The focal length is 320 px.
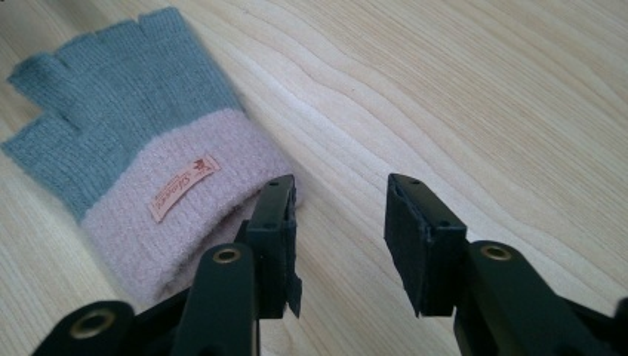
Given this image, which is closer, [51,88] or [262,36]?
[51,88]

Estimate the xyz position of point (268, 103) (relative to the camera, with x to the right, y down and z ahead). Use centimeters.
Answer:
(-2.6, -4.3, 18.6)

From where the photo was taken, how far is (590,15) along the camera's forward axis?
0.694ft

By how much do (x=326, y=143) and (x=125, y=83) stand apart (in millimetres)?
118

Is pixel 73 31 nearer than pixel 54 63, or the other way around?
pixel 54 63

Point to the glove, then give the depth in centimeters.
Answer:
(126, 140), 16.4 centimeters

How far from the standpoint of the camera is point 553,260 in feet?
0.513

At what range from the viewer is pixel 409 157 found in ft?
0.574

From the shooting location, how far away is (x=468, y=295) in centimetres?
6.8

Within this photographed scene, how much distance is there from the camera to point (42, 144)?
6.28 inches

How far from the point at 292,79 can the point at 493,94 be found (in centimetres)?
12.0

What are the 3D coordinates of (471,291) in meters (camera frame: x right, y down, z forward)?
(0.032, 0.023, 0.065)

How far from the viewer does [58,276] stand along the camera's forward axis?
5.93 inches

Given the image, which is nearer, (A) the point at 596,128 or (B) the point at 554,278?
(B) the point at 554,278

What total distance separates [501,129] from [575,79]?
63 millimetres

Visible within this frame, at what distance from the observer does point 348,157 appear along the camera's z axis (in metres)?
0.175

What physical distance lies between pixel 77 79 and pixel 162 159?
0.091 m

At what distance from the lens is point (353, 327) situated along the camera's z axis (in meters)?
0.145
